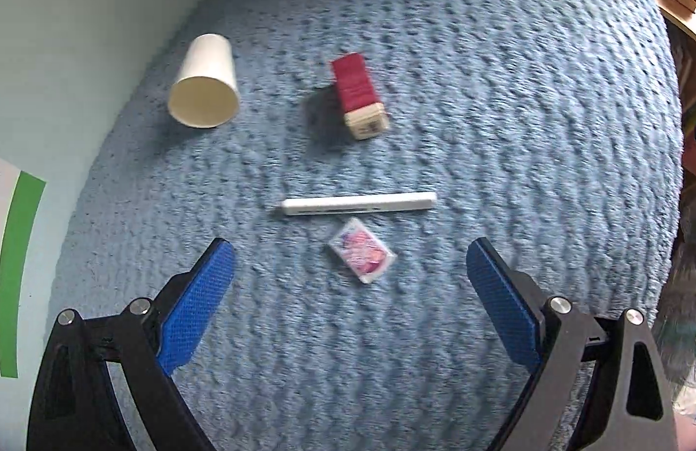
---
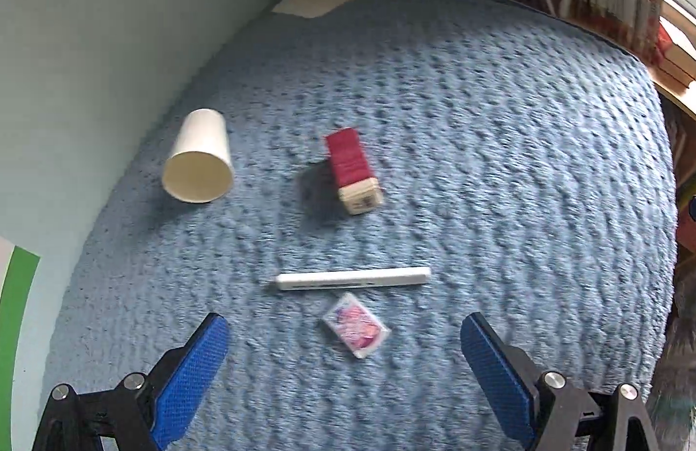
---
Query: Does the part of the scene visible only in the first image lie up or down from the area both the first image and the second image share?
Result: Down.
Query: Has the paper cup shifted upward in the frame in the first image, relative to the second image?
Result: Yes.
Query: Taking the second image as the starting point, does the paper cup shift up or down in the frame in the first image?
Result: Up.
